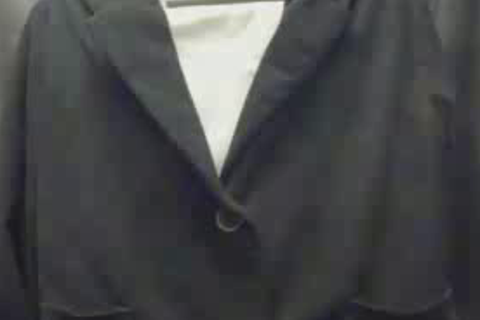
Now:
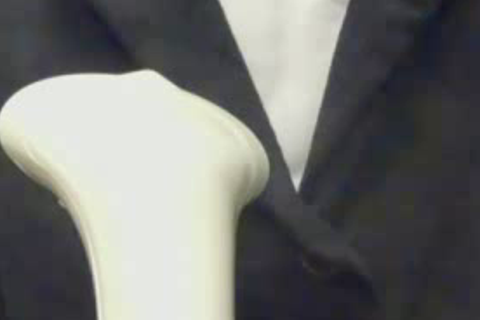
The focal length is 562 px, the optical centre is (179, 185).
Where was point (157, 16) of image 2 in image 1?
[149, 83]
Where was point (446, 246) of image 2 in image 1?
[311, 222]
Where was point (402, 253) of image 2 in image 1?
[281, 225]
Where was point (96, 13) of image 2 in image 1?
[121, 79]
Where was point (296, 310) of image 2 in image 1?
[207, 252]
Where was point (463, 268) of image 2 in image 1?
[323, 237]
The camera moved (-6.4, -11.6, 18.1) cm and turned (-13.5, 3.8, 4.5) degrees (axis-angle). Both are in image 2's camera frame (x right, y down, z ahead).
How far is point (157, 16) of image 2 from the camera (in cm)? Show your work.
Same point in image 1: (149, 83)
Lens distortion: too large to triangulate
Estimated depth ≈ 25.5 cm
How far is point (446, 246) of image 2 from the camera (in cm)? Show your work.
Same point in image 1: (311, 222)
Lens distortion: too large to triangulate
Estimated depth ≈ 26.9 cm
